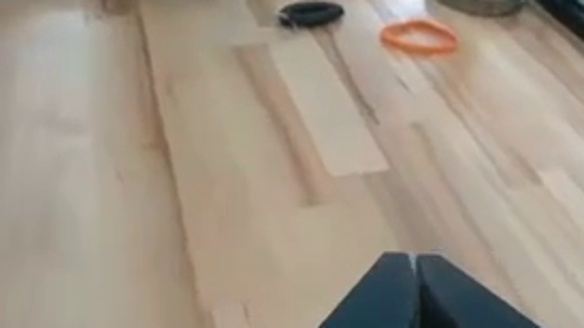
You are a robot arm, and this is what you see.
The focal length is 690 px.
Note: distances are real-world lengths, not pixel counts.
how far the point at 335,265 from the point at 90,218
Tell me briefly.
5.4 inches or so.
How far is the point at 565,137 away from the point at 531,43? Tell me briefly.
About 6.0 inches apart.
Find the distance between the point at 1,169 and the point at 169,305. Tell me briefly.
Straight line: 5.8 inches.
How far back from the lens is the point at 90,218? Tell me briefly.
Estimated at 15.4 inches.
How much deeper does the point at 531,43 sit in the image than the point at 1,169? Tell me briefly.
7.5 inches farther.
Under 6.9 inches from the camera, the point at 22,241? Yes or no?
no
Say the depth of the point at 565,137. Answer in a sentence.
That's 19.2 inches.
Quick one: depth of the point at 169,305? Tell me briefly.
Roughly 13.6 inches.
